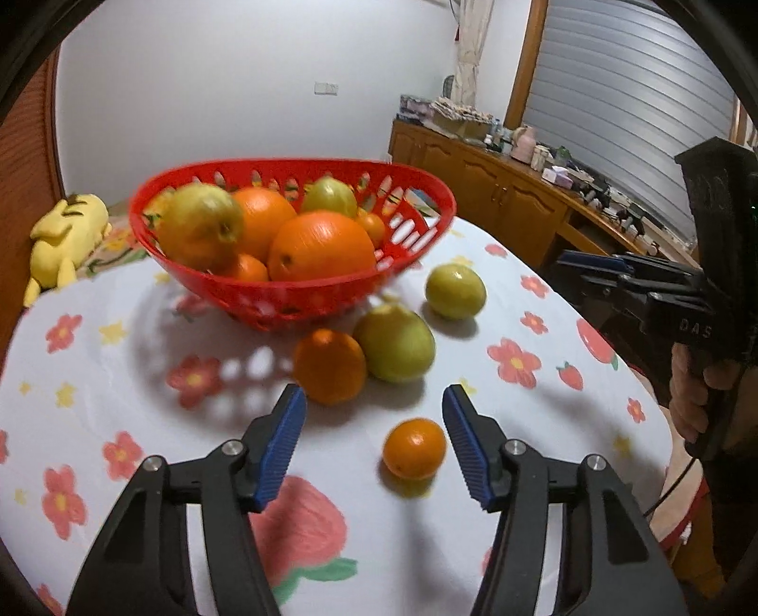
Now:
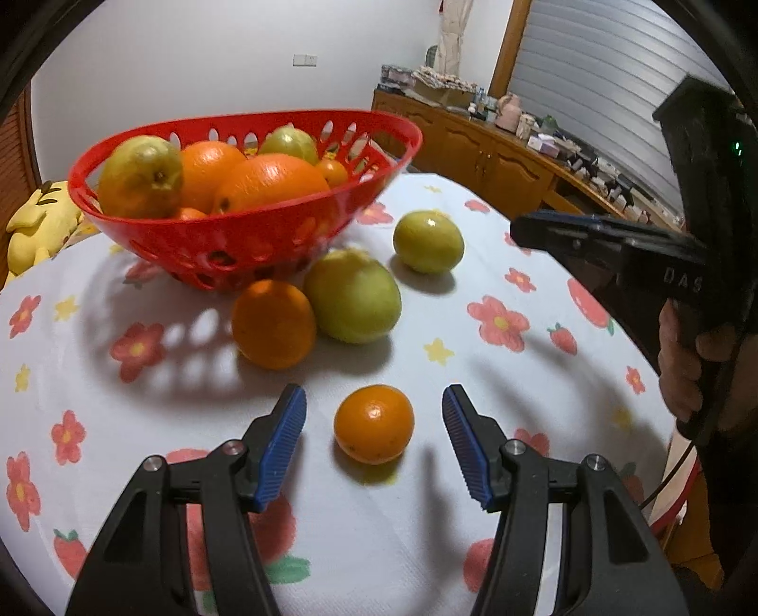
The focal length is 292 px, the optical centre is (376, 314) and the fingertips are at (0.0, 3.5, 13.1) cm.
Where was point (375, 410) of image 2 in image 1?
[418, 438]
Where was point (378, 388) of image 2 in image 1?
[419, 421]
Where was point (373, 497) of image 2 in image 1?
[411, 508]
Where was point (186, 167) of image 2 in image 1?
[245, 218]
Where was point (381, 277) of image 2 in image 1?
[421, 329]
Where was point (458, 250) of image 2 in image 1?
[481, 299]
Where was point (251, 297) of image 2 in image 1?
[315, 345]
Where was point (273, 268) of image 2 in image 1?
[327, 317]
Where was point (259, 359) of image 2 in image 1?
[318, 396]
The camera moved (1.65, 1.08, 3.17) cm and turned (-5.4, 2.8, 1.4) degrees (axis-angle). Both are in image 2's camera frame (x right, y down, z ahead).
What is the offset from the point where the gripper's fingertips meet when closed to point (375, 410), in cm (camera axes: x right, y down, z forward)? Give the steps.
Match in image 1: (418, 438)
Lens distortion: too large to triangulate
Depth by eye ≈ 11.5 cm
Right of the camera = (x - centre x) · depth / focal length = (375 - 376) · 11.5 / 292 = 0.0 cm
Down from the camera = (y - centre y) · depth / focal length = (410 - 314) · 11.5 / 292 = 3.8 cm
Offset = (right, down, depth) - fingertips = (0.0, 3.8, 11.5) - (0.0, 3.5, 13.1) = (0.0, 0.3, -1.6) cm
Between the fingers? yes
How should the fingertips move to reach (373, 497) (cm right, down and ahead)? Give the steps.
Match in image 1: (411, 508)
Lens distortion: too large to triangulate
Depth by eye ≈ 11.6 cm
Right of the camera ≈ -0.2 cm
Down from the camera ≈ 8.5 cm
Offset = (right, down, depth) - fingertips = (-0.2, 8.5, 11.6) - (0.0, 3.5, 13.1) = (-0.2, 5.0, -1.5) cm
Between the fingers? no
